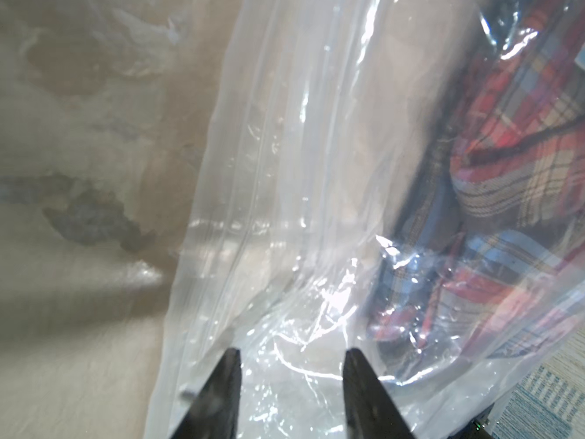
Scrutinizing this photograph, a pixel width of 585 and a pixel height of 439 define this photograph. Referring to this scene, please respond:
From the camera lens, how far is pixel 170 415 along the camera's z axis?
0.12 meters

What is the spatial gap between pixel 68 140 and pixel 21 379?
66 millimetres

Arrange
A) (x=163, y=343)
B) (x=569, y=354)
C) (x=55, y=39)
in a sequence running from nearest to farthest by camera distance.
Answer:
(x=55, y=39) → (x=163, y=343) → (x=569, y=354)

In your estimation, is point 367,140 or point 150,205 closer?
point 150,205

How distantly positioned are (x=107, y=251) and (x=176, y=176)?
0.090 feet

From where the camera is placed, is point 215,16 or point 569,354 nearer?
point 215,16

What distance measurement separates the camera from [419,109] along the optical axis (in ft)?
0.39

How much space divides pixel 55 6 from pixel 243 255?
80 mm

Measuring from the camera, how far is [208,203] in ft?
0.31

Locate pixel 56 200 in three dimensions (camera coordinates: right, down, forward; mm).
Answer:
(-59, -5, 74)

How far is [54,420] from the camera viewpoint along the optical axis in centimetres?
9.8

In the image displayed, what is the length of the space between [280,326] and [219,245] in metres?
0.05

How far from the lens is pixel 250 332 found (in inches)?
4.98

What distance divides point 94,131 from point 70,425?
9.1 centimetres

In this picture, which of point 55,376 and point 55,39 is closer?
point 55,39

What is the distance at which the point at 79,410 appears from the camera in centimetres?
10.2

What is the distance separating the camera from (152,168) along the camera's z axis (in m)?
0.08

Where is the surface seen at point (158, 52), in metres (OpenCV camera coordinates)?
(-0.034, -0.040, 0.072)

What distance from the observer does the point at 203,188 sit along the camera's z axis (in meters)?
0.09

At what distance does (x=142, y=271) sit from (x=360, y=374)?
72 millimetres

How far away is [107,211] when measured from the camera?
81 mm

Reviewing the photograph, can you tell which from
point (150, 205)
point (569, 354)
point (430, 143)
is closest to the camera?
point (150, 205)

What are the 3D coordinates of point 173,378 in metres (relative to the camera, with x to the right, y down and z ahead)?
(-0.045, 0.056, 0.117)
